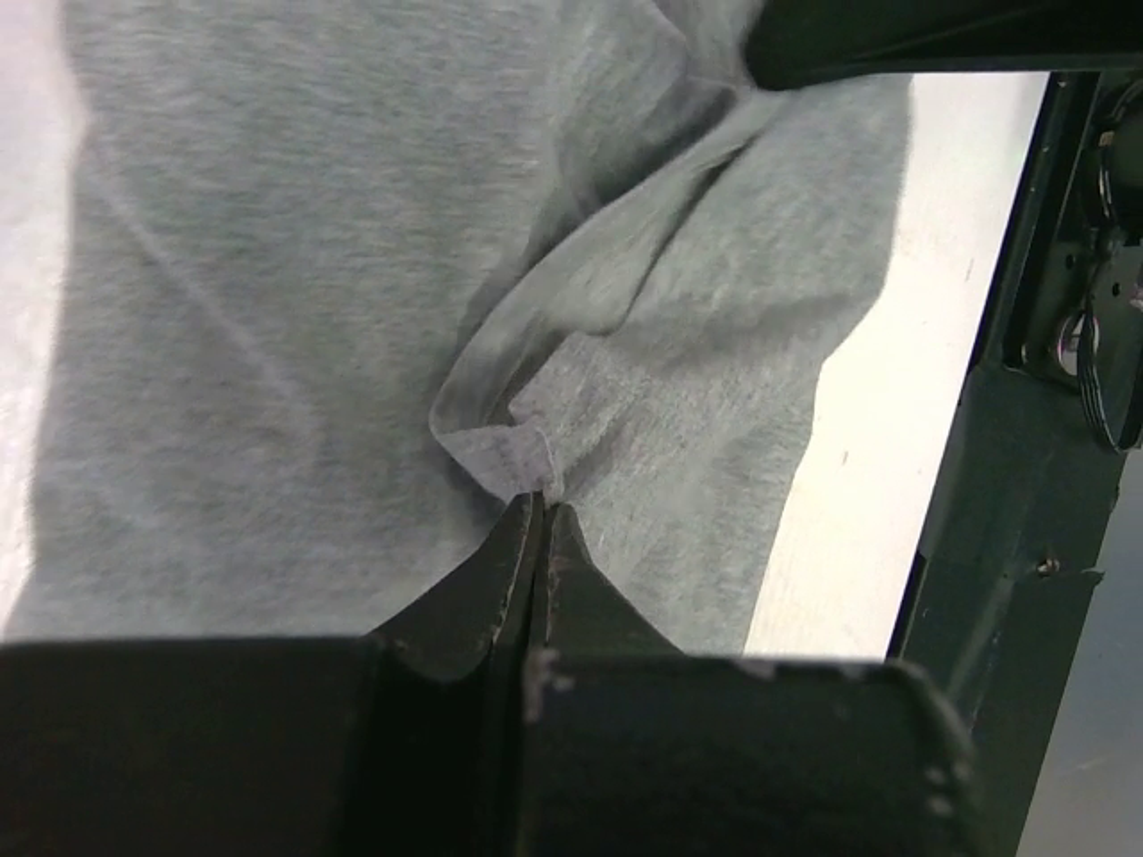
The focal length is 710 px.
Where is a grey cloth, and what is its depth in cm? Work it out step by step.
Position in the image: (518, 241)
Edge pixels: (62, 312), (851, 328)
Apparent size = √((851 − 62)² + (328 − 312)²) = 789 px
Physical size ≈ 20.5 cm
Depth = focal length × physical size / apparent size = 710 × 20.5 / 789 = 18.4 cm
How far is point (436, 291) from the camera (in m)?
0.17
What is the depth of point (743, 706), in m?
0.03
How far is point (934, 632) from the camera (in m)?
0.31
